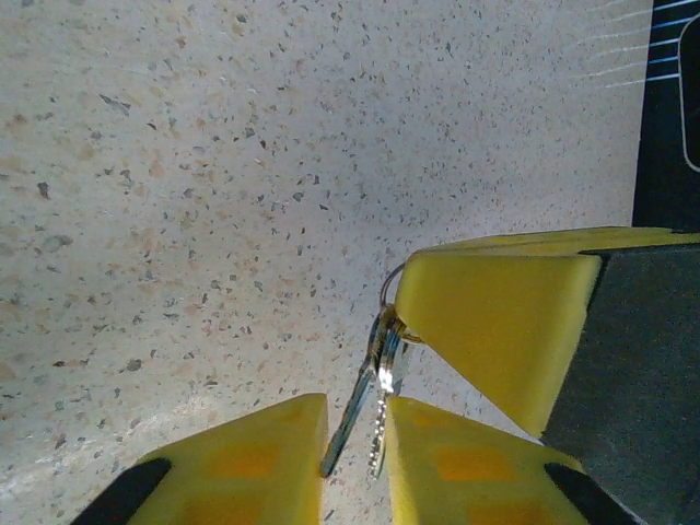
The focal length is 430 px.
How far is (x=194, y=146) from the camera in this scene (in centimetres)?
11.7

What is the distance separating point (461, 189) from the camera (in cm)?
21.7

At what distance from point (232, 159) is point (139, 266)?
0.132 feet

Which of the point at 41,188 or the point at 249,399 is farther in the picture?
the point at 249,399

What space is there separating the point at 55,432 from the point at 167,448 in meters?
0.06

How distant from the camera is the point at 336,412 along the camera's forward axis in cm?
17.1

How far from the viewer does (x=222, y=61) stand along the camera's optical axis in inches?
4.70

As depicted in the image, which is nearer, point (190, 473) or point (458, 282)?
point (190, 473)

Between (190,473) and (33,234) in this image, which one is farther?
(33,234)

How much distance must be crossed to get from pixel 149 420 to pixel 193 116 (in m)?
0.08

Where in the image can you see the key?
[351,411]

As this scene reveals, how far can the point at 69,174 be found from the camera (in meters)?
0.10

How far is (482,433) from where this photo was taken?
7.1cm

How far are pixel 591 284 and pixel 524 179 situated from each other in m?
0.22

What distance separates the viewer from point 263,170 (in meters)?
0.13

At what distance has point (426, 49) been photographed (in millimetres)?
183

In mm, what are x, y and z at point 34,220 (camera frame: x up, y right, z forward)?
(9, -70, 93)

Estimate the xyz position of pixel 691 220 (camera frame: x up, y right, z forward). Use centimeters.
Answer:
(4.7, 39.0, 48.0)
